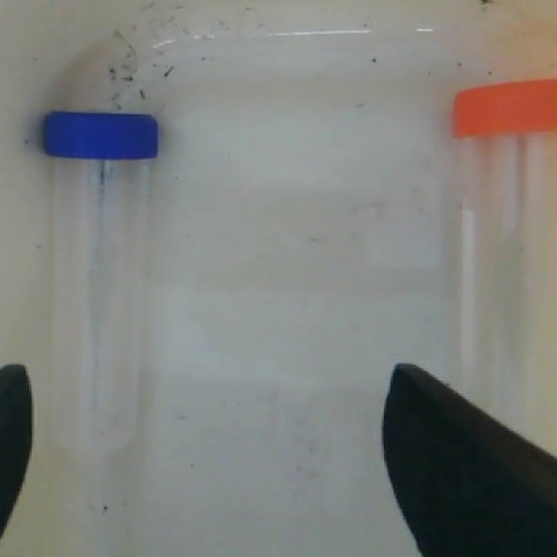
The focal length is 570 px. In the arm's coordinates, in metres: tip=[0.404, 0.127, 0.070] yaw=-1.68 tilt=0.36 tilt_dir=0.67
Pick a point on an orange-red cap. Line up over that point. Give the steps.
Orange-red cap: at (543, 105)
Going straight down, the gripper lands at: (266, 326)
Offset right in the picture ≈ 0.075 m
Offset up in the picture ≈ 0.070 m
Picture right, in the arm's axes = (cos(yaw), sin(yaw)) = (cos(-1.68), sin(-1.68)) = (-0.109, -0.994)
Picture up, in the arm's axes = (-sin(yaw), cos(yaw)) = (0.994, -0.109)
Move = offset right × picture right + offset up × picture up = 0.075 × (-0.109, -0.994) + 0.070 × (0.994, -0.109) = (0.061, -0.082) m
New position = tip + move = (0.404, 0.127) + (0.061, -0.082) = (0.465, 0.045) m
Length of the move = √(0.061² + (-0.082)²) = 0.102 m
Lined up to begin with (within 0.02 m)? 0.102 ≥ 0.02, so no
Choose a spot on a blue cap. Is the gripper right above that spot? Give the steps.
Blue cap: at (102, 136)
Going straight down, the gripper lands at: (266, 326)
Offset right in the picture ≈ -0.046 m
Offset up in the picture ≈ 0.061 m
Picture right, in the arm's axes = (cos(yaw), sin(yaw)) = (cos(-1.68), sin(-1.68)) = (-0.109, -0.994)
Picture up, in the arm's axes = (-sin(yaw), cos(yaw)) = (0.994, -0.109)
Move = offset right × picture right + offset up × picture up = -0.046 × (-0.109, -0.994) + 0.061 × (0.994, -0.109) = (0.066, 0.039) m
New position = tip + move = (0.404, 0.127) + (0.066, 0.039) = (0.470, 0.166) m
Length of the move = √(0.066² + 0.039²) = 0.077 m
Lined up (within 0.02 m)? 0.077 ≥ 0.02, so no
